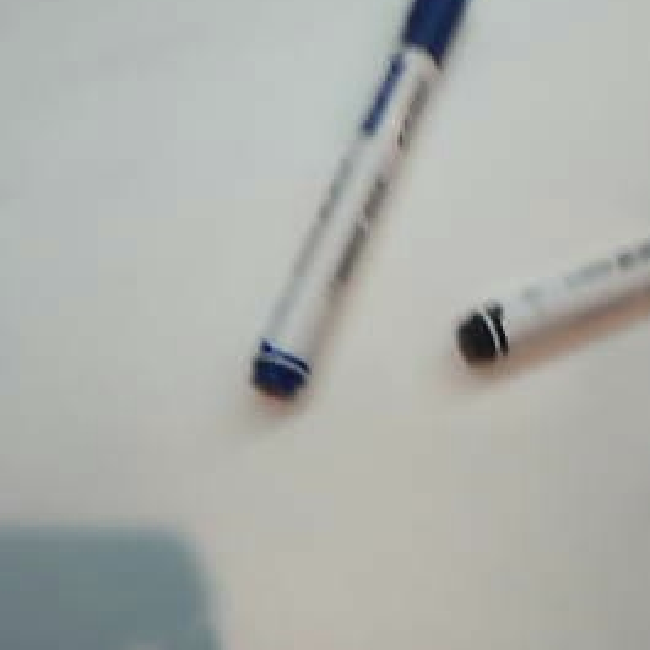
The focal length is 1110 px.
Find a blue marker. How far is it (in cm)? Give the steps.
Pixel: (361, 182)
Endpoints: (334, 173), (388, 197)
Apparent size = sqrt((388 - 334)**2 + (197 - 173)**2) = 59 px
Physical size ~ 1.7 cm
Depth = focal length * physical size / apparent size = 1110 * 1.7 / 59 = 32.0 cm
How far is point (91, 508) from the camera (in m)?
0.29
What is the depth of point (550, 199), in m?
0.34
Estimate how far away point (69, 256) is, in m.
0.31
